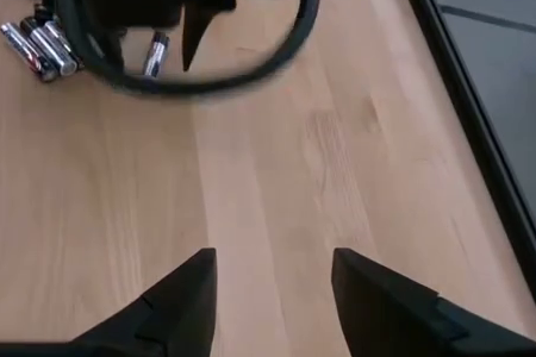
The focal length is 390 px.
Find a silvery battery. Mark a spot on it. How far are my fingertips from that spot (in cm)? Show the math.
Where the fingertips would meet: pixel (275, 263), depth ≈ 10.9 cm
Silvery battery: pixel (42, 68), depth ≈ 27.3 cm
Ahead = object depth - fingertip depth = 27.3 - 10.9 = 16.4 cm
Right of the fingertips ≈ -15.0 cm
Down from the fingertips ≈ -11.0 cm
Total distance = sqrt(ahead^2 + right^2 + down^2) = sqrt(16.4^2 + (-15.0)^2 + (-11.0)^2) = 24.8 cm
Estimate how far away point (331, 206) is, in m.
0.320
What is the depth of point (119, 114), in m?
0.290
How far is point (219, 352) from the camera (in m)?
0.245
